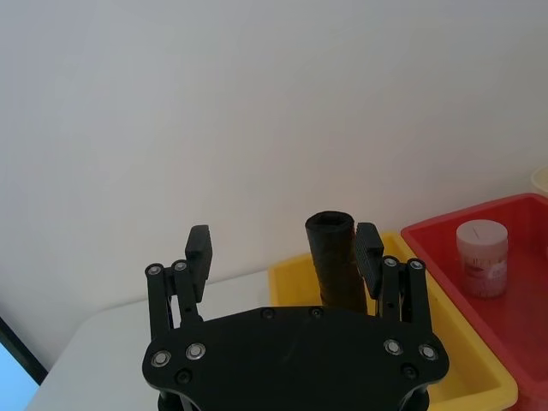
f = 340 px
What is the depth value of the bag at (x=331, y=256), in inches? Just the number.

12.7

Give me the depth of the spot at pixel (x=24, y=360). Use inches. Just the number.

21.6

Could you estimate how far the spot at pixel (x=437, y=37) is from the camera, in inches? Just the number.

16.9

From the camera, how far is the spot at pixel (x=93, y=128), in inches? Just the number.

17.0

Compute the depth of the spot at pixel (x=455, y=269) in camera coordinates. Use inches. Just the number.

17.5

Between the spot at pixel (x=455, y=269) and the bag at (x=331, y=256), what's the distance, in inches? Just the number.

8.9

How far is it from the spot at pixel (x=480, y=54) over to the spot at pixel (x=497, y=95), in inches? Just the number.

2.7

